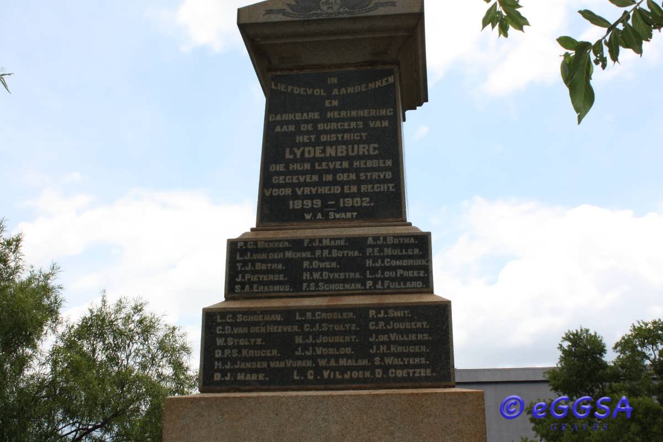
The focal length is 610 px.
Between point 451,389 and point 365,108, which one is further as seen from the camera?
point 365,108

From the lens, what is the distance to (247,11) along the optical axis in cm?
758

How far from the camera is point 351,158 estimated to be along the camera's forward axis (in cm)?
714

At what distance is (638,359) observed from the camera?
29.6 m

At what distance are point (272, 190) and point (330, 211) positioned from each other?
73cm

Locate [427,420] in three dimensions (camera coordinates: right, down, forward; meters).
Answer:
(0.83, 1.73, 5.30)

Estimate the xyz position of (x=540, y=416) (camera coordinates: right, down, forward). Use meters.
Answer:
(8.83, 8.27, 25.80)

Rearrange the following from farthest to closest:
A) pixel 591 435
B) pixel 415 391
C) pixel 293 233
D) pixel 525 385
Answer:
pixel 525 385 → pixel 591 435 → pixel 293 233 → pixel 415 391

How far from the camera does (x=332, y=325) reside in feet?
19.8

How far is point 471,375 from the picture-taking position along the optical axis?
40594 mm

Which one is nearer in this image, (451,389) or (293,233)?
(451,389)

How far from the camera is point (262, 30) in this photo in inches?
297

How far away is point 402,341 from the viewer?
590cm

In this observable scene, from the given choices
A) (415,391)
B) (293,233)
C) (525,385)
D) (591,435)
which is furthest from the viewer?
(525,385)

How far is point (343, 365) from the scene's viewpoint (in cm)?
588

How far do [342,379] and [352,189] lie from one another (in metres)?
2.22

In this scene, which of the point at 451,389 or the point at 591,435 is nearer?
the point at 451,389

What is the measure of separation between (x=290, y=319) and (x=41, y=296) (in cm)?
1625

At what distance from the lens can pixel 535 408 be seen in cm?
2973

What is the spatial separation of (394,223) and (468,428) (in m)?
2.35

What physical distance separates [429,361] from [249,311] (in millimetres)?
1843

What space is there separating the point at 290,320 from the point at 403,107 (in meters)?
4.19

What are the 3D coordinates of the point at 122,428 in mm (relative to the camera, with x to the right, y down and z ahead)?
(-6508, 6456, 18969)
